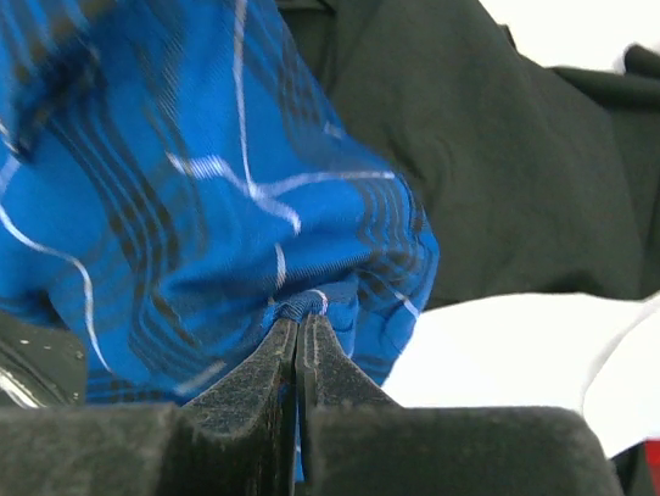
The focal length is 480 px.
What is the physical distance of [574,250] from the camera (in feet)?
0.950

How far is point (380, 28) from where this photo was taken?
30.1cm

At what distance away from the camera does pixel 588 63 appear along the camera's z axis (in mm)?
378

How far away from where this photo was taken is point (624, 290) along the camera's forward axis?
293mm

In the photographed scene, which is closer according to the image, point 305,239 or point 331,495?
point 331,495

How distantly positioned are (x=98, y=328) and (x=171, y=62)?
0.100 meters

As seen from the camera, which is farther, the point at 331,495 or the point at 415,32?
the point at 415,32

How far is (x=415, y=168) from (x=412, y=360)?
12.4cm

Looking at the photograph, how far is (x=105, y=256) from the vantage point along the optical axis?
0.165 m

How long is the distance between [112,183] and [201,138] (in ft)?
0.119

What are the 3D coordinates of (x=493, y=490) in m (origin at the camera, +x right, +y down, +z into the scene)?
(0.011, 0.016, 0.031)

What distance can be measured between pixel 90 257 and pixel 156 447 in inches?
6.09

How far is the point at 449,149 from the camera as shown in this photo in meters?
0.309

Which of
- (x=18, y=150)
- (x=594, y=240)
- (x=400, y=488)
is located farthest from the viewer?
(x=594, y=240)

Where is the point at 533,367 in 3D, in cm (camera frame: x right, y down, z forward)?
(13.2, 7.7, 30.9)

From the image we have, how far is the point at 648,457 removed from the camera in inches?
14.46

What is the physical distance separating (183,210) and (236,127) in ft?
0.096

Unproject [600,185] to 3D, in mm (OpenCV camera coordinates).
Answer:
(165, -38, 293)

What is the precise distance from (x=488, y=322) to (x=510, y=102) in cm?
13.6

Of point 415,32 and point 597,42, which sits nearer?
point 415,32

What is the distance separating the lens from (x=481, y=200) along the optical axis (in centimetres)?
30.8

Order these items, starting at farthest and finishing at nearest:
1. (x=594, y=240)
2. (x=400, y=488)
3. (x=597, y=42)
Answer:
(x=597, y=42), (x=594, y=240), (x=400, y=488)

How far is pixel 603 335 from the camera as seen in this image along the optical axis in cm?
29.6
